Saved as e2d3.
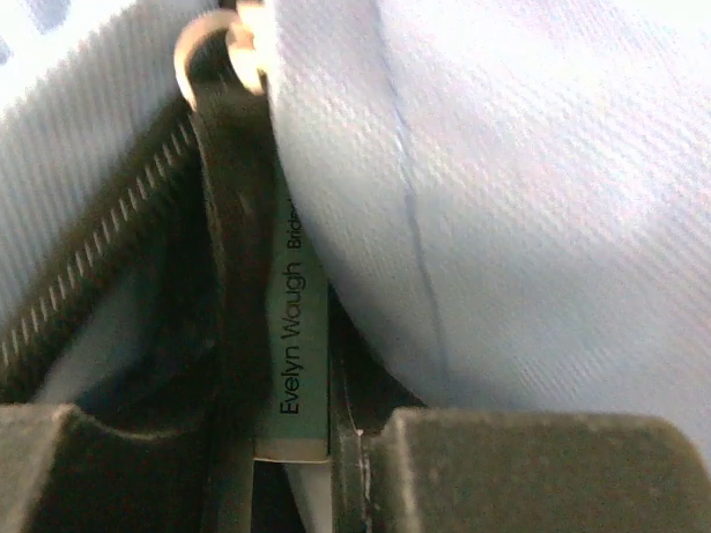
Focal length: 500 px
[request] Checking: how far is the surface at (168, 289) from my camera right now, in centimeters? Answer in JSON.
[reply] {"value_cm": 9.2}
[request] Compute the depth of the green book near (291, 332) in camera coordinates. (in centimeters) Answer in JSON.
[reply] {"value_cm": 10.5}
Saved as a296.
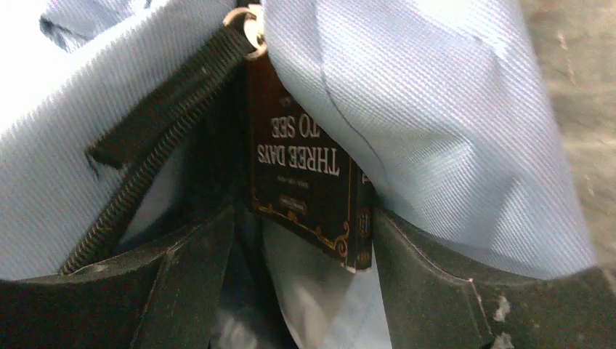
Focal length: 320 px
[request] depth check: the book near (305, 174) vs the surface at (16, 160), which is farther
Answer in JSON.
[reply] {"value": "book near (305, 174)"}
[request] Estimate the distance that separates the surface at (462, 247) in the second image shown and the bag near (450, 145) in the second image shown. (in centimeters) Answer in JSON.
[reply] {"value_cm": 3.6}
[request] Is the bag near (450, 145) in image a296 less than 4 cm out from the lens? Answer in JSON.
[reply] {"value": false}
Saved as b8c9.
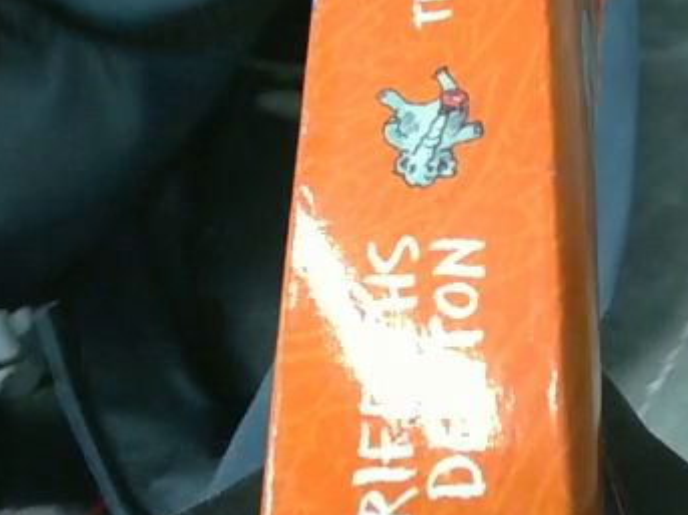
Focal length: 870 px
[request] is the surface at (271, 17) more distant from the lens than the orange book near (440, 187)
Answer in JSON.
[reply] {"value": true}
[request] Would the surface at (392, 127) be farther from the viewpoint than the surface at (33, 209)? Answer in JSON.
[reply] {"value": false}
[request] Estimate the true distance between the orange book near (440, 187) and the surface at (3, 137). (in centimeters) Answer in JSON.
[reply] {"value_cm": 23.9}
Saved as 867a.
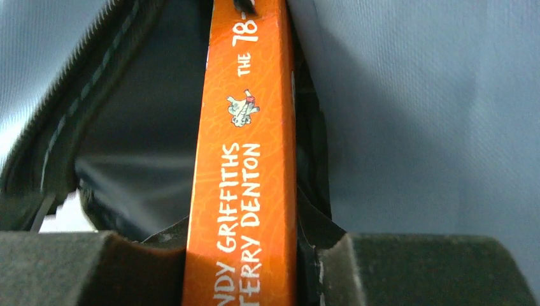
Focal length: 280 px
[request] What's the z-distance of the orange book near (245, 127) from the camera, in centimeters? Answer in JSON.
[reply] {"value_cm": 7.7}
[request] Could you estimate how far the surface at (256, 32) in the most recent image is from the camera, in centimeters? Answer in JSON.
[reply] {"value_cm": 9.3}
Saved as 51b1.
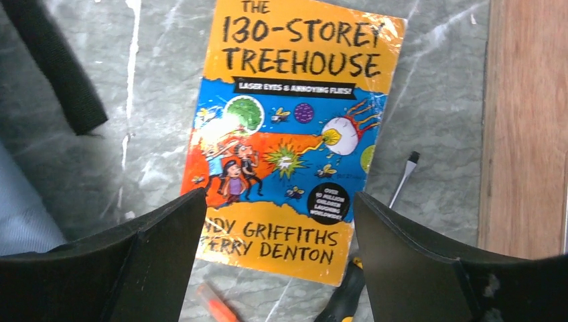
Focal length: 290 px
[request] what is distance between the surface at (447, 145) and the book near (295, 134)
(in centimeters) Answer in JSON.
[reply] {"value_cm": 13.1}
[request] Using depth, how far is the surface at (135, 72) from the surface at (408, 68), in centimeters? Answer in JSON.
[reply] {"value_cm": 21.3}
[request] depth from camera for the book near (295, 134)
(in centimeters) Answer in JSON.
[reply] {"value_cm": 20.8}
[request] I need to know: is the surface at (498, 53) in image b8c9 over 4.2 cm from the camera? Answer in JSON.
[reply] {"value": true}
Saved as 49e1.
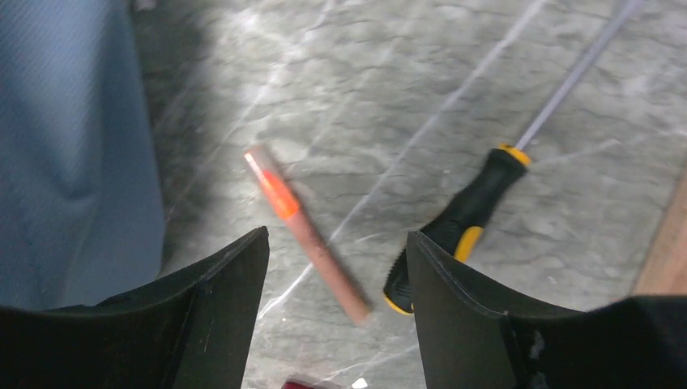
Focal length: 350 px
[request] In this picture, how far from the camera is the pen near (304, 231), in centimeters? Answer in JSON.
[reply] {"value_cm": 18.8}
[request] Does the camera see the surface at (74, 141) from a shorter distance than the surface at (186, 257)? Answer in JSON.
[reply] {"value": true}
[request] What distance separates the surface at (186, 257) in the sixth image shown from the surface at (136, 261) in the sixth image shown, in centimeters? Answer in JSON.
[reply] {"value_cm": 3.7}
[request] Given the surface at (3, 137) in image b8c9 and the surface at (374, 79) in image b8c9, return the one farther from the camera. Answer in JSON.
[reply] {"value": "surface at (3, 137) in image b8c9"}
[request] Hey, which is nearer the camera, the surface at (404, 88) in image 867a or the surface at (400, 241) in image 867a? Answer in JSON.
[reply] {"value": "surface at (400, 241) in image 867a"}
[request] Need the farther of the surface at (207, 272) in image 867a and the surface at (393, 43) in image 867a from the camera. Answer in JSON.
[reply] {"value": "surface at (393, 43) in image 867a"}
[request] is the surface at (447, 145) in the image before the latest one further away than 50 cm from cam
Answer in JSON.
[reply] {"value": false}
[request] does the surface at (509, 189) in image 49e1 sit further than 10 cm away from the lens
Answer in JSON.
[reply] {"value": true}
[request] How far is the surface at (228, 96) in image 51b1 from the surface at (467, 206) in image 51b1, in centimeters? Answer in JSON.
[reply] {"value_cm": 21.8}
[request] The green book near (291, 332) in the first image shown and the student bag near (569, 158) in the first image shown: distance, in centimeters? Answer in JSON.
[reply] {"value_cm": 6.1}
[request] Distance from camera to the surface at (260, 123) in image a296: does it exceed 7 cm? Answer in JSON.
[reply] {"value": true}
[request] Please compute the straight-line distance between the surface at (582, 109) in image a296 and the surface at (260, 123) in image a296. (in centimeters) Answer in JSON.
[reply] {"value_cm": 13.8}
